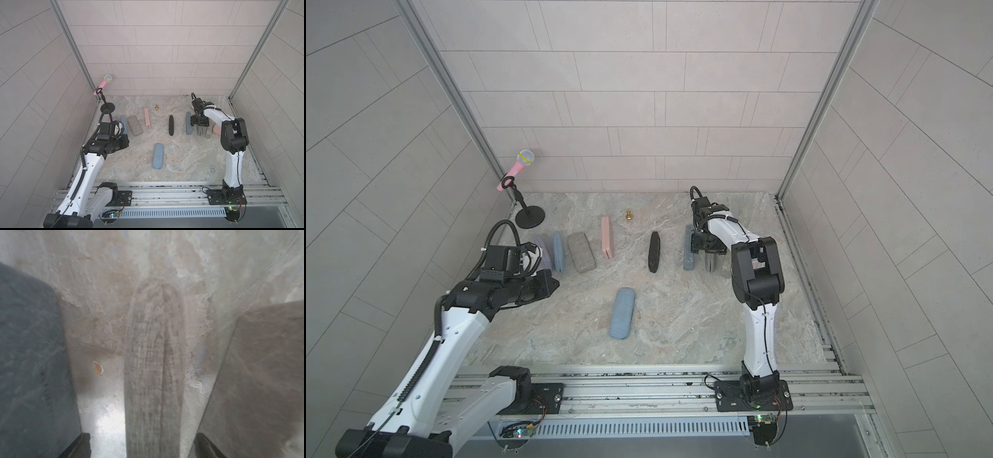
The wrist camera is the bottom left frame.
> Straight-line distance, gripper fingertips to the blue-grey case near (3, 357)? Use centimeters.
8.7
